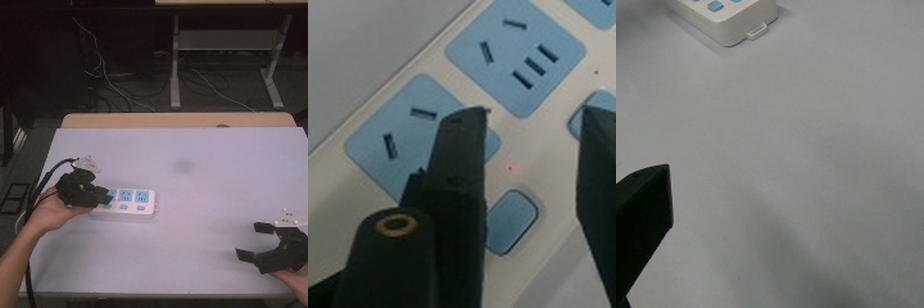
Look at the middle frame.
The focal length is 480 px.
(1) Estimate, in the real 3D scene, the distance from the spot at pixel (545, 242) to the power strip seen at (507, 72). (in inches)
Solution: 2.1 in
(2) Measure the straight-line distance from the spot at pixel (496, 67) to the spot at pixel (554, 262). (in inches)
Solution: 2.7 in
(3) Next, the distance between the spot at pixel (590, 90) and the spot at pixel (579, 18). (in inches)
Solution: 1.0 in
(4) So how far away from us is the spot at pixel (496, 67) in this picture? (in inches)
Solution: 5.9 in
